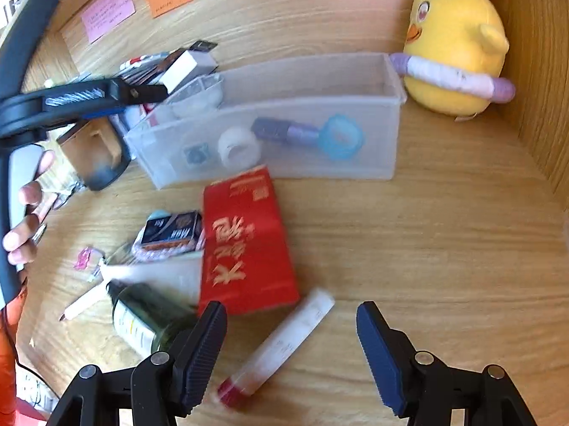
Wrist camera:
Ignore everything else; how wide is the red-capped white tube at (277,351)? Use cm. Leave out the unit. 1.6
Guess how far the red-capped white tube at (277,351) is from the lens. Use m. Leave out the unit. 0.131
